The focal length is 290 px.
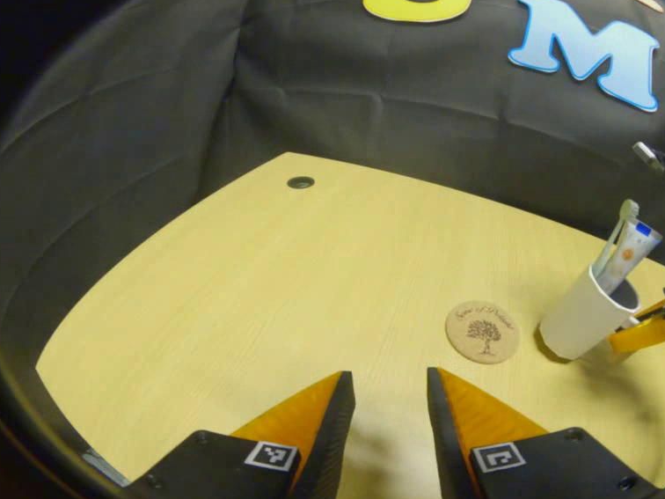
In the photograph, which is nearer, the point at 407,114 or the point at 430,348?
the point at 430,348

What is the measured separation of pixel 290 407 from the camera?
111 millimetres

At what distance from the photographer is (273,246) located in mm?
428

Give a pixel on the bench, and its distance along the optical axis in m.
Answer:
(272, 284), 0.364 m

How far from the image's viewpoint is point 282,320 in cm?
31.8

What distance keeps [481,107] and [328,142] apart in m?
0.458

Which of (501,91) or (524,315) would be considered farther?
(501,91)

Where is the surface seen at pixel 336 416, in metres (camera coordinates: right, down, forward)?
(-0.003, 0.080, 0.101)

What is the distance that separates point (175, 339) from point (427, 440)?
0.301 metres

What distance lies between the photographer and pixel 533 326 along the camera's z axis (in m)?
0.290

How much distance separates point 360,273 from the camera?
38.2 cm

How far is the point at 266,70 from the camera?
77.9 cm

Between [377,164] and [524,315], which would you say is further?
[377,164]

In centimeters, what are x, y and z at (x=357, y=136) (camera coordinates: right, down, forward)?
(5.9, -37.1, 75.9)

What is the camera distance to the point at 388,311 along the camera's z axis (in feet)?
1.078

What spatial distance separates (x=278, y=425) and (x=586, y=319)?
1.018 ft

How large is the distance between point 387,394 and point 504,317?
0.633 ft

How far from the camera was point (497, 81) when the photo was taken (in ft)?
1.643
